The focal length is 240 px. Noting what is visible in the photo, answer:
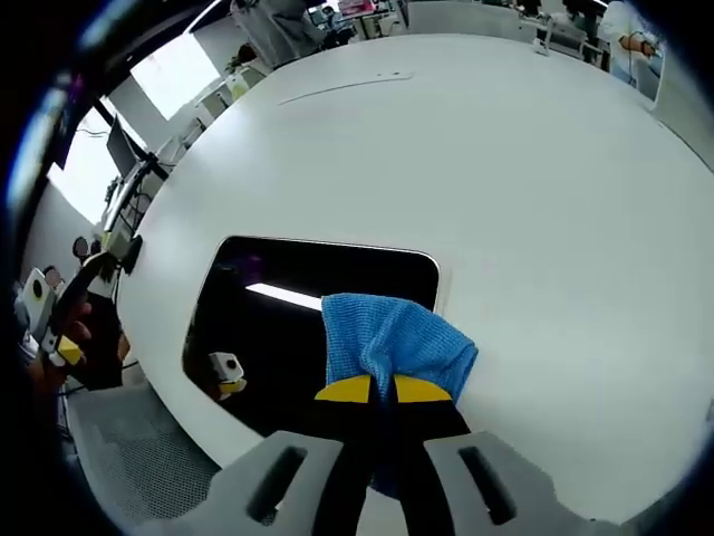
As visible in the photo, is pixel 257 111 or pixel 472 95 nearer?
pixel 472 95

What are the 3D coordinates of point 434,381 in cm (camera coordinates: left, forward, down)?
(-3.4, 10.9, 5.6)

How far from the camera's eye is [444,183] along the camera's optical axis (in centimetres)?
18.3

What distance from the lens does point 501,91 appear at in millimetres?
236

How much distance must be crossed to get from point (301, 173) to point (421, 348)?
0.219 metres

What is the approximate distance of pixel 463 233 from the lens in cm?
16.0

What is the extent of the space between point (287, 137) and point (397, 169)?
0.202m

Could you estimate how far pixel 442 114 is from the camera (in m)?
0.228

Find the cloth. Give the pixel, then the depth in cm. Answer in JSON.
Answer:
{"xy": [391, 341], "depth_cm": 11.2}

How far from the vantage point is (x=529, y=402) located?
103 millimetres

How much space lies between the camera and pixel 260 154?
11.59 inches

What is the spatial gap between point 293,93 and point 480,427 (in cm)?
63.0

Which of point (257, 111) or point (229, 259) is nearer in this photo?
point (229, 259)

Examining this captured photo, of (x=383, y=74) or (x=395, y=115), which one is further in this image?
(x=383, y=74)

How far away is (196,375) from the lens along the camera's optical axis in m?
0.168

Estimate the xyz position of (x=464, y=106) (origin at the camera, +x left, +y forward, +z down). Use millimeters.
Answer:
(-123, 229, -213)

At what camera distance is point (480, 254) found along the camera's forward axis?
150mm

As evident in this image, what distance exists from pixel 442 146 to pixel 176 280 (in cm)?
36.0

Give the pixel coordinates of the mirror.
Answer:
(279, 324)
